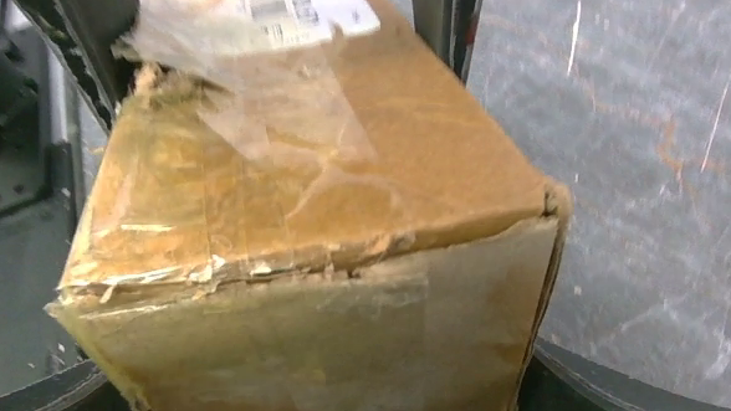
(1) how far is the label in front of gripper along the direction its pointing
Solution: about 6.9 centimetres
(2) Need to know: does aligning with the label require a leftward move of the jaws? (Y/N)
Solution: Y
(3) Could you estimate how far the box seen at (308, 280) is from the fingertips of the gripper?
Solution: about 8.4 centimetres
